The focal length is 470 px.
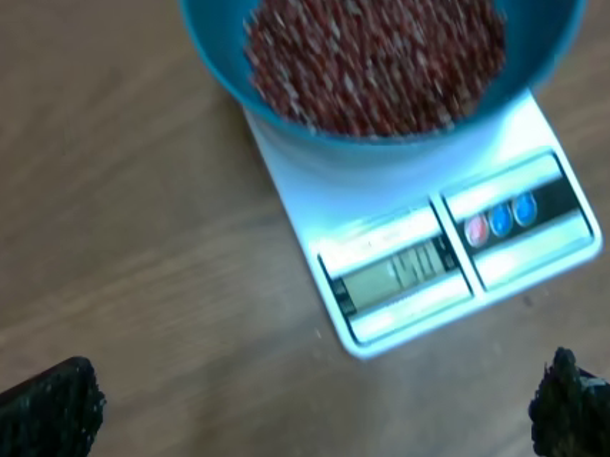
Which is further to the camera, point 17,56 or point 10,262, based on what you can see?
point 17,56

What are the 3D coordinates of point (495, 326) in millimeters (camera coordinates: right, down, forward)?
(105, 54, 251)

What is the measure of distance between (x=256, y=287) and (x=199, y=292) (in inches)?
1.31

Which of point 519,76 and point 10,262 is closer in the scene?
point 519,76

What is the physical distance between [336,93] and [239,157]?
0.084m

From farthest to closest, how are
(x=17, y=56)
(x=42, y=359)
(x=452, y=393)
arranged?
(x=17, y=56), (x=42, y=359), (x=452, y=393)

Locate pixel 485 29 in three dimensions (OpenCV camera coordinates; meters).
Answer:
(0.092, -0.101, 0.229)

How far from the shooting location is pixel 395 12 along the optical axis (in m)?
0.237

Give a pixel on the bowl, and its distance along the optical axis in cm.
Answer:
[212,27], 21.1 cm

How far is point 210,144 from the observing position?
0.947 ft

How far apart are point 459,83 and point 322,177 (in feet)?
0.279

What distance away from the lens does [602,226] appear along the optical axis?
0.840 feet

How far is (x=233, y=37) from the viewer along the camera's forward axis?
0.234 meters

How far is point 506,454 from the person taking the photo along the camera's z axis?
23.8cm

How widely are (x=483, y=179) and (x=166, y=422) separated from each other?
0.218 metres

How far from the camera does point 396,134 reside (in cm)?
22.3

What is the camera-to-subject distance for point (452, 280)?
0.244 meters

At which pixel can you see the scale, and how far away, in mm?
(442, 272), 244 mm

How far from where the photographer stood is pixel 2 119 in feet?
1.003
